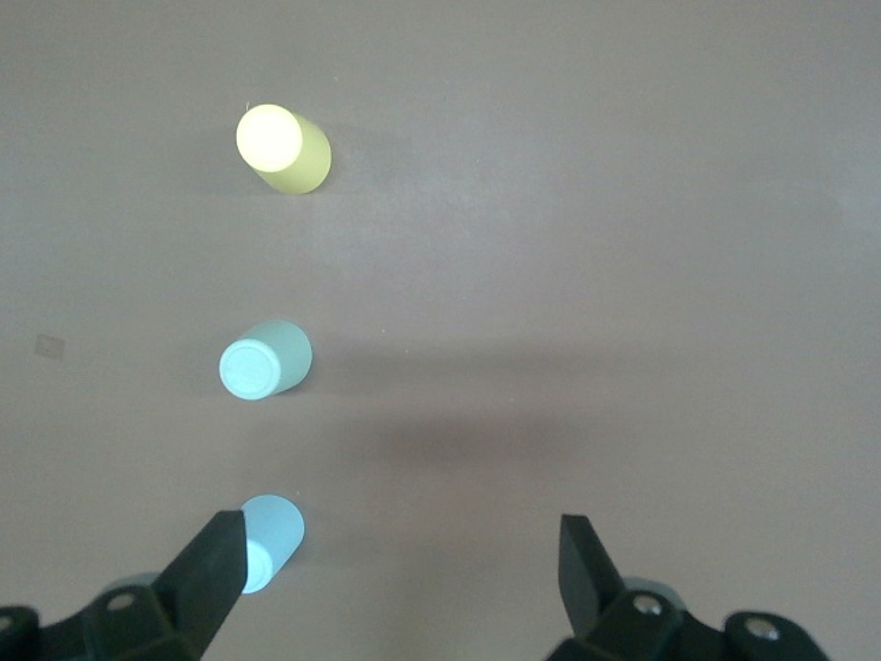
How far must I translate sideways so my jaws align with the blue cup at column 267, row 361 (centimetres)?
left 14.5 cm
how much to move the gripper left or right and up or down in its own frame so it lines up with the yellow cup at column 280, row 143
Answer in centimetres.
left 12.7 cm, then up 18.6 cm
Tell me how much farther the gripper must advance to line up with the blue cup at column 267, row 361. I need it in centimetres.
31.8 cm
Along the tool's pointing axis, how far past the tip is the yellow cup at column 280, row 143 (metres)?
0.316 m
